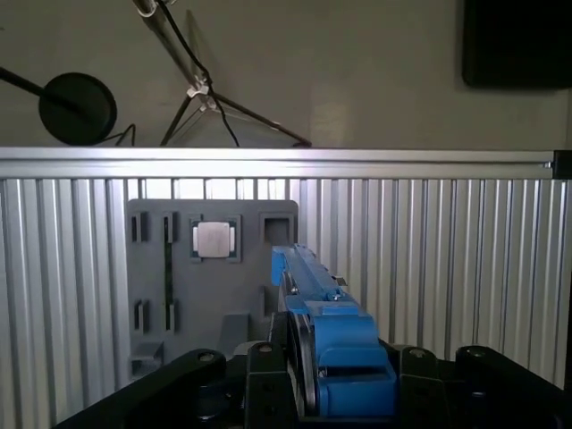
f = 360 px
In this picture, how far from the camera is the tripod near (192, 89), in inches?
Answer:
34.9 inches or so.
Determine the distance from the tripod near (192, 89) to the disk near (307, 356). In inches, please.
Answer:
My estimate is 35.0 inches.
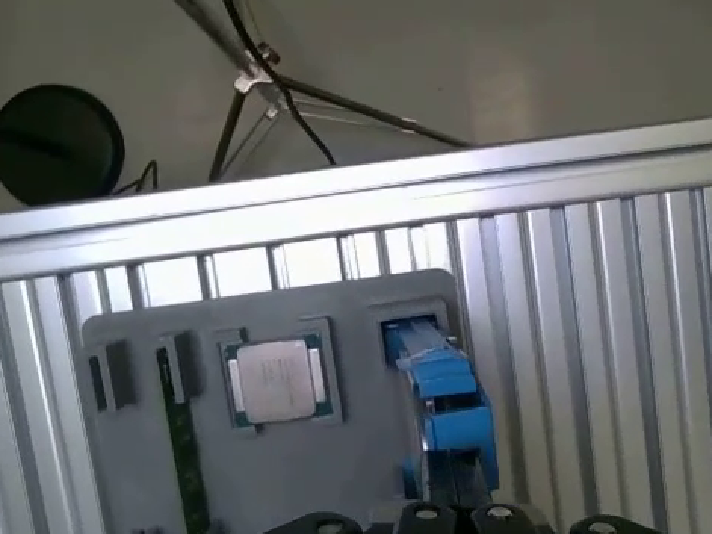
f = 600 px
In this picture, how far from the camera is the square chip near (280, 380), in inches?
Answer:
12.6 inches or so.
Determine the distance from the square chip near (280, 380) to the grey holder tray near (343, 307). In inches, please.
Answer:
My estimate is 2.0 inches.
